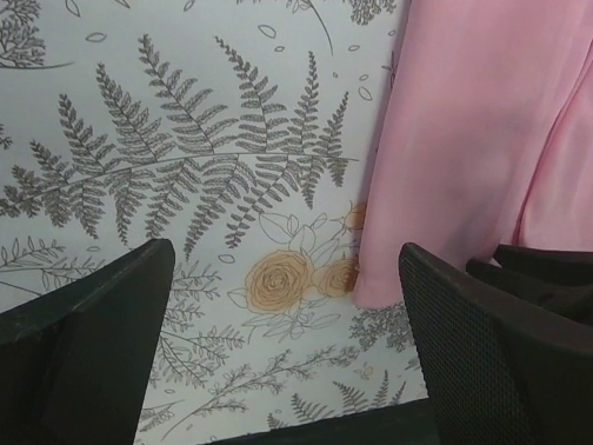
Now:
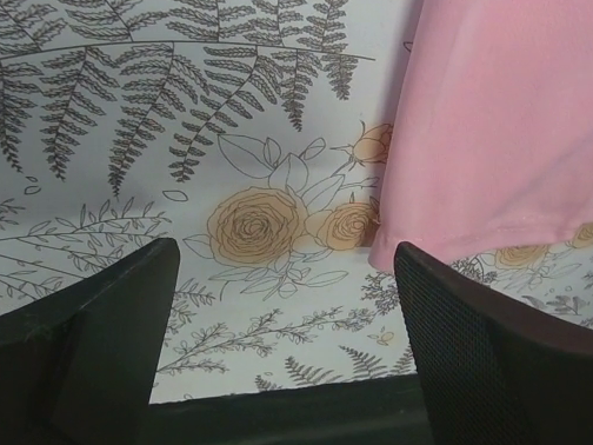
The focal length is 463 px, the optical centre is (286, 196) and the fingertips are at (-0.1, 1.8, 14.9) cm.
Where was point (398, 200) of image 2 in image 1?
[372, 251]
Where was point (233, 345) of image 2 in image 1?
[253, 384]
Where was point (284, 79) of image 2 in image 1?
[303, 175]
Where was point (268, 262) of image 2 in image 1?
[285, 309]
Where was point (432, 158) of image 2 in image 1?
[394, 223]
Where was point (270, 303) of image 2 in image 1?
[283, 344]
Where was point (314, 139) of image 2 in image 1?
[320, 214]
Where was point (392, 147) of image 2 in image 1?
[367, 215]
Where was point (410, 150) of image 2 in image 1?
[379, 213]
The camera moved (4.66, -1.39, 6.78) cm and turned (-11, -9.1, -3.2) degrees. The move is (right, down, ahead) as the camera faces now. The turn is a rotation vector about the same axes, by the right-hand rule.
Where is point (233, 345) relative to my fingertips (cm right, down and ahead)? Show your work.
In image 1: (253, 384)
Lens distortion: small
Corrected for the turn = (253, 384) rotated by (11, 9.1, 3.2) degrees = (319, 287)
Shift in x = 319 - 233 = 86 px
Pixels from centre = 319 - 286 = 33 px
Depth = (focal length * move right - pixels from centre * move ahead) / shift = (463 * 4.66 - 33 * 6.78) / 86 = (2157.58 - 223.74) / 86 = 1933.84 / 86 = 22.5 cm
Right of the camera = (x - centre x) * depth / focal length = (233 - 286) * 22.5 / 463 = -2.6 cm
Down from the camera = (y - centre y) * depth / focal length = (345 - 196) * 22.5 / 463 = 7.2 cm
From the fingertips = (right, down, depth) - fingertips = (-2.6, 7.2, 22.5) - (-0.1, 1.8, 14.9) = (-2.5, 5.4, 7.6) cm
Between the fingers? no
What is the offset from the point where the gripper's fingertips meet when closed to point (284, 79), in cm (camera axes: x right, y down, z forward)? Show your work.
In image 1: (303, 175)
Lens distortion: small
Corrected for the turn = (303, 175) rotated by (11, 9.1, 3.2) degrees = (383, 86)
Shift in x = 383 - 284 = 99 px
Pixels from centre = 383 - 286 = 97 px
Depth = (focal length * move right - pixels from centre * move ahead) / shift = (463 * 4.66 - 97 * 6.78) / 99 = (2157.58 - 657.66) / 99 = 1499.92 / 99 = 15.2 cm
Right of the camera = (x - centre x) * depth / focal length = (284 - 286) * 15.2 / 463 = -0.1 cm
Down from the camera = (y - centre y) * depth / focal length = (79 - 196) * 15.2 / 463 = -3.8 cm
From the fingertips = (right, down, depth) - fingertips = (-0.1, -3.8, 15.2) - (-0.1, 1.8, 14.9) = (0.0, -5.6, 0.3) cm
Between the fingers? no
